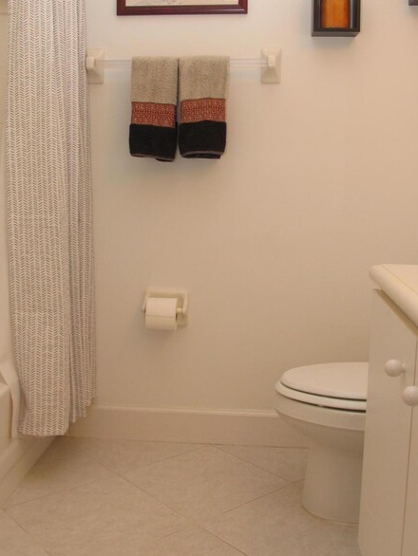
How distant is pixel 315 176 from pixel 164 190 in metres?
0.55

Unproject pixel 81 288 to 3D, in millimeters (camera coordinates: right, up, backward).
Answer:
(-431, -36, -2190)

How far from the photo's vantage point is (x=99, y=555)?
1.76 metres

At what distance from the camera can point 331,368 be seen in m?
2.02

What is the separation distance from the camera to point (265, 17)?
223 cm

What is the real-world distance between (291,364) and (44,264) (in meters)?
0.99

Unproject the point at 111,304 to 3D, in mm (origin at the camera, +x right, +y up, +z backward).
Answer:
(-365, -97, -2441)

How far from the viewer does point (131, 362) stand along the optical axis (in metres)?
2.47

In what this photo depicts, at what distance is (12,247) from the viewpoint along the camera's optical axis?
1.93 m

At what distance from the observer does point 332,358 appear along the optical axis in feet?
7.89

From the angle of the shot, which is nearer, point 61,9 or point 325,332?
point 61,9

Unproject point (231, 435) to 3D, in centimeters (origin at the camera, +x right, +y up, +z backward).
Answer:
(8, -59, -247)

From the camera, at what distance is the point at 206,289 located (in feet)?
7.88

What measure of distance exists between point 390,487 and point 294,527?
2.43 ft

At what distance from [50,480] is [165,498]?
15.4 inches

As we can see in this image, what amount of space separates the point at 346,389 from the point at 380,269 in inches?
20.2

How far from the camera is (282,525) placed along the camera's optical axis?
1.93 meters

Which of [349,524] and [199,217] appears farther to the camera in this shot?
[199,217]

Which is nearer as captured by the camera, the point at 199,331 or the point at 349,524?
the point at 349,524

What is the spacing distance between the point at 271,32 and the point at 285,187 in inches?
21.6

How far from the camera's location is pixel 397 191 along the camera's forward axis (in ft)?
7.49
